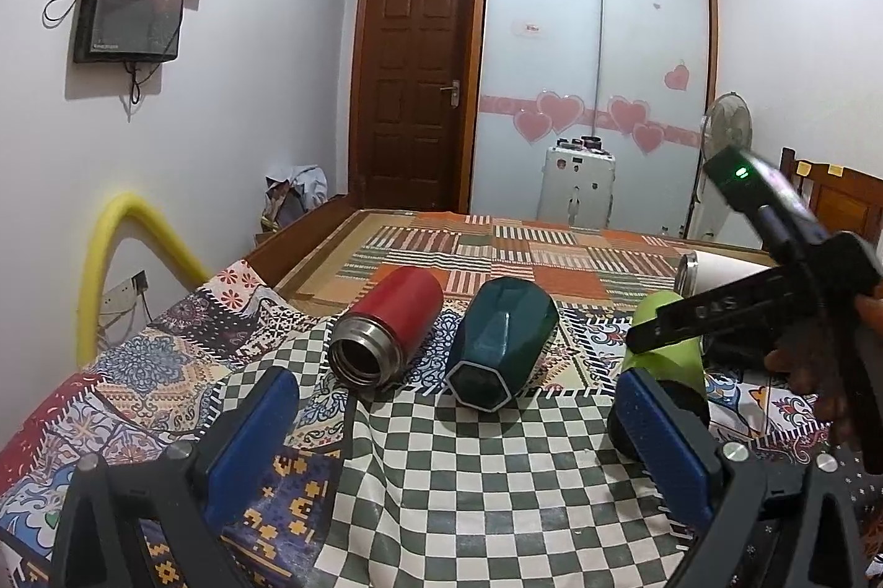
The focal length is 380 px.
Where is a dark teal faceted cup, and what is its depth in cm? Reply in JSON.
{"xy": [500, 345], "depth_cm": 23.2}
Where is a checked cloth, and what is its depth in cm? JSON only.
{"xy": [488, 512], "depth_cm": 16.7}
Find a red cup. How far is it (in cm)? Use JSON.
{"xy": [389, 333], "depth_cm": 25.0}
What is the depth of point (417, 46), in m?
2.433
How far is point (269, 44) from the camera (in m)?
1.494
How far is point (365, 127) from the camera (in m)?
2.685
